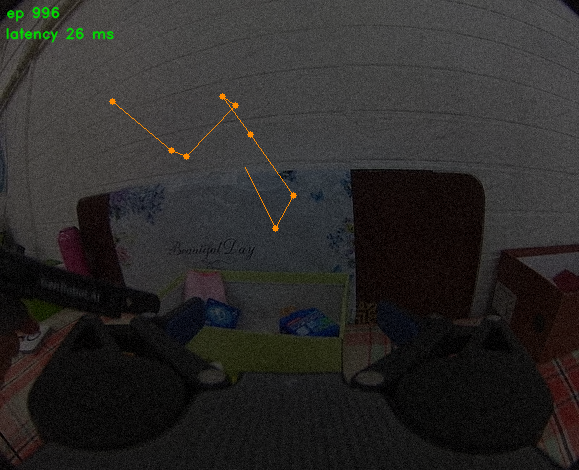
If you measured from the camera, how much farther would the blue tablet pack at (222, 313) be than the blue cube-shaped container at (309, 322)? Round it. 9 cm
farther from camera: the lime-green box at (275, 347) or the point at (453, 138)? the point at (453, 138)
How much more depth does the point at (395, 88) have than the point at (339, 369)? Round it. 8 cm
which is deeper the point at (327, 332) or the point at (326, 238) the point at (326, 238)
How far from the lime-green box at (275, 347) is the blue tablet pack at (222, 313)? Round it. 15 cm
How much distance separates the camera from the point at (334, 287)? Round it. 41 cm
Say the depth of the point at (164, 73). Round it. 41 cm
